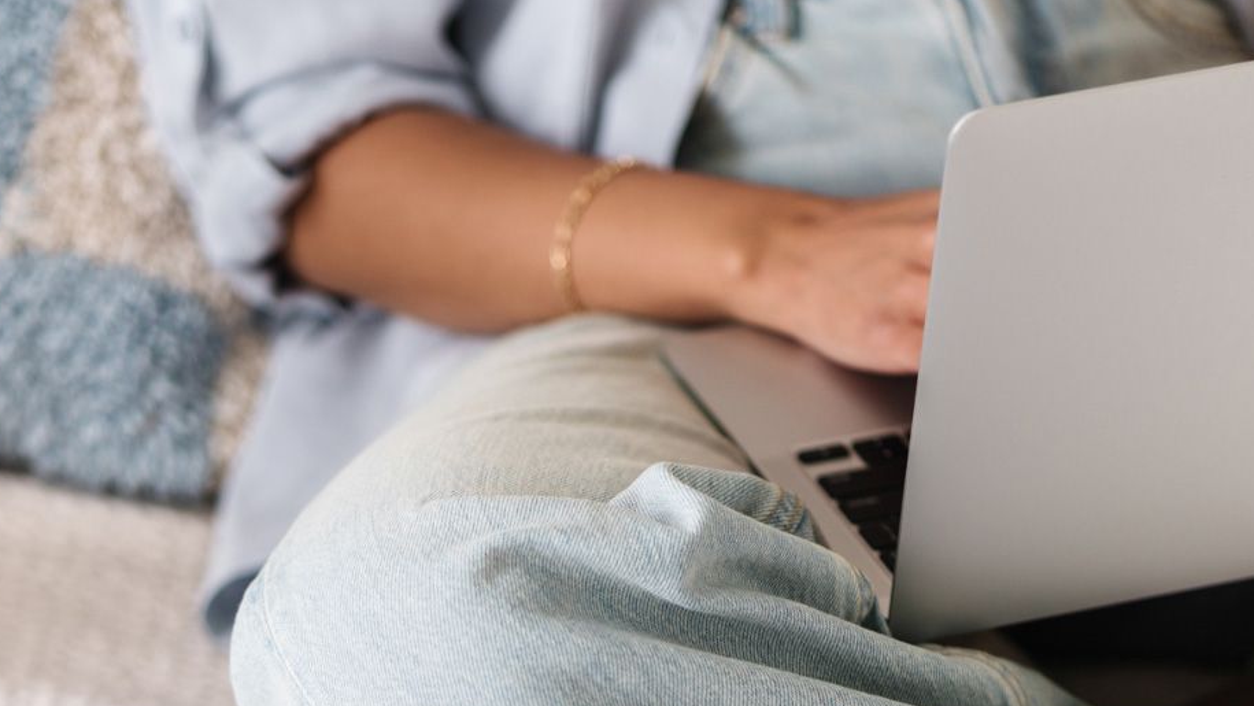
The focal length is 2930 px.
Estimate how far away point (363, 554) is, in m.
0.731
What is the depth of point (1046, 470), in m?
0.717
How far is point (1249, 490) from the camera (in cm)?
74.8
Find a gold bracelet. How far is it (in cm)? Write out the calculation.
Pixel: (570, 229)
Opposite edges: (559, 298), (617, 158)
Size in pixels = √((617 - 559)² + (298 - 158)²) = 152 px
Real size ≈ 4.6 cm
Depth = focal length × real size / size in pixels = 2930 × 4.6 / 152 = 88.7 cm
